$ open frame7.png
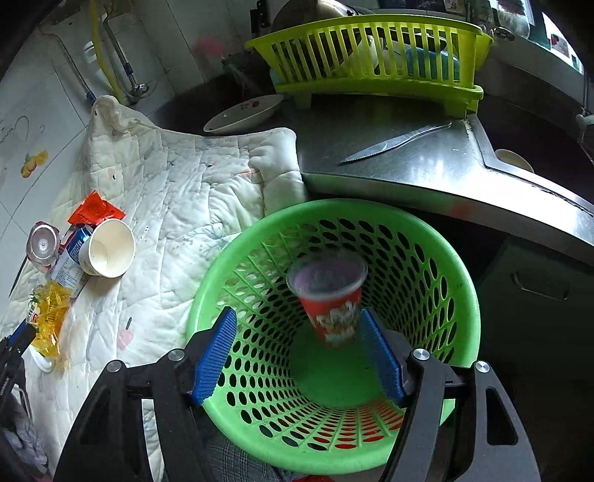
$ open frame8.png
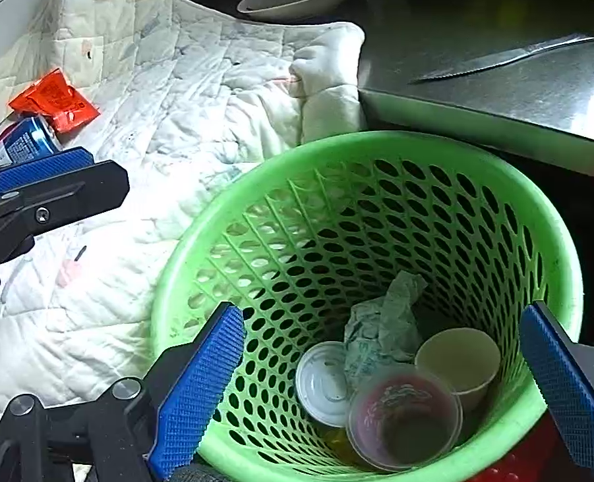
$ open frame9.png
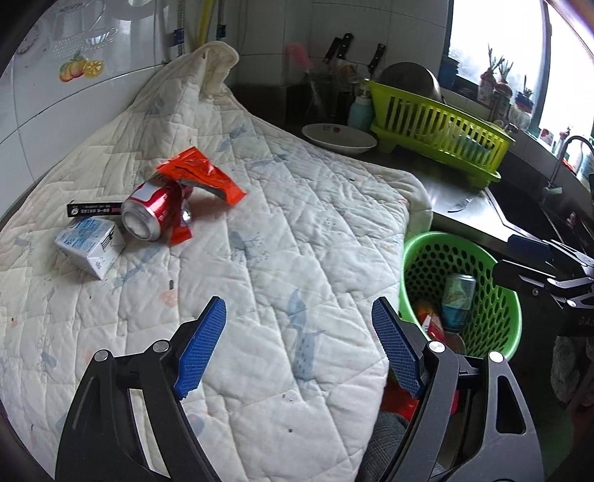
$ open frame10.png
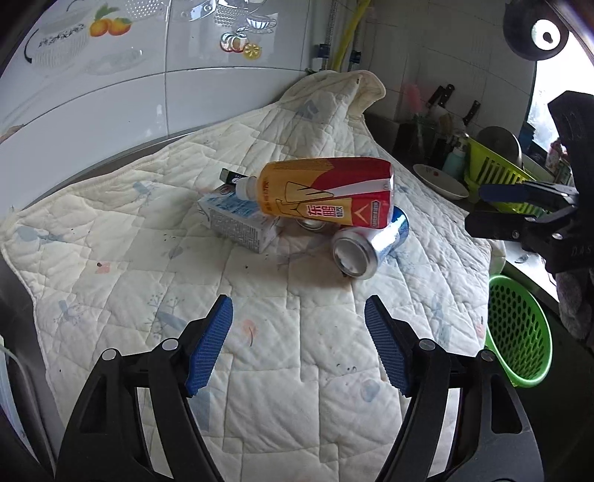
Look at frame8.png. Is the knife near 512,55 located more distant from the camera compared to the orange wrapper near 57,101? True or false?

false

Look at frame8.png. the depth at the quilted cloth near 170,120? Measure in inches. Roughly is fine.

approx. 14 in

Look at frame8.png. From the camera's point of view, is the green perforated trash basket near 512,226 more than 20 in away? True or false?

false

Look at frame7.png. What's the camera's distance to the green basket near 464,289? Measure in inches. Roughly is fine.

approx. 6 in

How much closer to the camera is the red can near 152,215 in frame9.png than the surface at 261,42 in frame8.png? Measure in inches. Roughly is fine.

8 in

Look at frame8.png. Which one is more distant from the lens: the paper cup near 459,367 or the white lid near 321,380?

the white lid

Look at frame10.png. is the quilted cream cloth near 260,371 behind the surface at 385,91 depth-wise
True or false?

false

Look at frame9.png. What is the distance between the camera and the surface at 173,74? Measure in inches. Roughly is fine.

approx. 12 in

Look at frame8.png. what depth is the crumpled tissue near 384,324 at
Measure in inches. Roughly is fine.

approx. 15 in

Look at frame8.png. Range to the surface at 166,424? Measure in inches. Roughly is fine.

approx. 3 in

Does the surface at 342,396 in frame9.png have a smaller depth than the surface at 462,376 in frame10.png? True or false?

false

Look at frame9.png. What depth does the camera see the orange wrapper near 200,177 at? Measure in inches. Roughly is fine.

approx. 10 in

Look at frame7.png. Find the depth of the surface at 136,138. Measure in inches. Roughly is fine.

approx. 17 in

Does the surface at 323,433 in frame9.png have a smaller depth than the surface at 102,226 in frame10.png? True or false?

true

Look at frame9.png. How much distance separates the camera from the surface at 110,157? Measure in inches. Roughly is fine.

approx. 12 in

